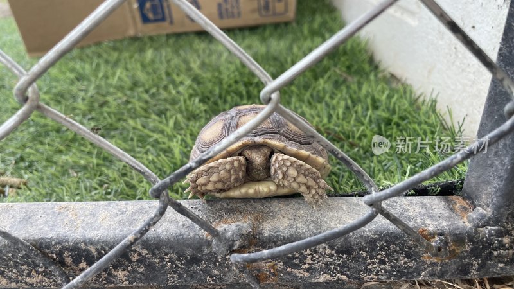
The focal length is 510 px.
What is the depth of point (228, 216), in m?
0.195
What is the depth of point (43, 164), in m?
0.302
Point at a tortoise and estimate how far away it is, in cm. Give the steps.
Pixel: (259, 160)
Edge pixels: (191, 153), (330, 167)
Apparent span = sqrt((330 - 191)^2 + (167 - 153)^2) = 140 px
Actual span ≈ 6.1 cm
Distance from the camera = focal length * actual span / apparent span = 510 * 6.1 / 140 = 22.2 cm
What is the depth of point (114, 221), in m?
0.194
